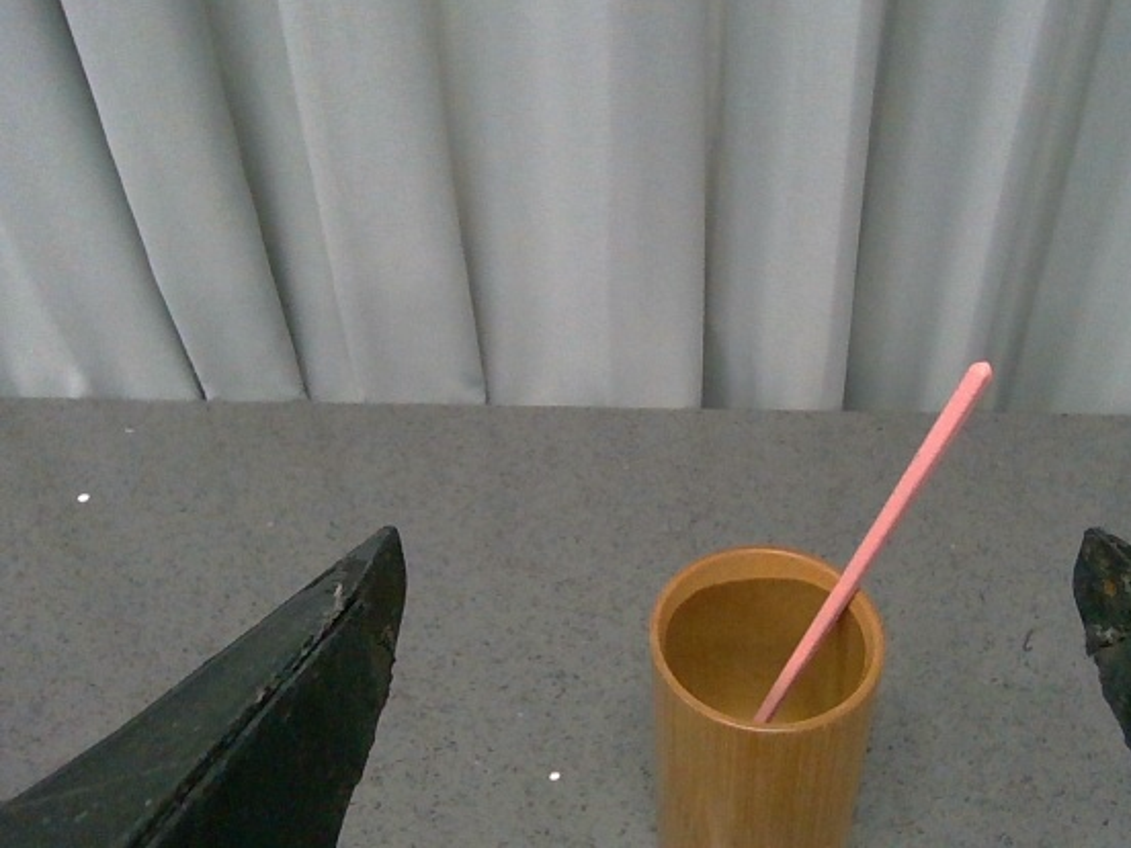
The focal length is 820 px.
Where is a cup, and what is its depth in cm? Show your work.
Location: (740, 785)
Edges: (654, 697), (873, 697)
Span in the image = 873 − 654 = 219 px
Actual span ≈ 7.3 cm
Depth = focal length × actual span / span in the image = 820 × 7.3 / 219 = 27.3 cm
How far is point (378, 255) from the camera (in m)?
0.57
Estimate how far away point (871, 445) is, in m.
0.60
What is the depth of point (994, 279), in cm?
59.8
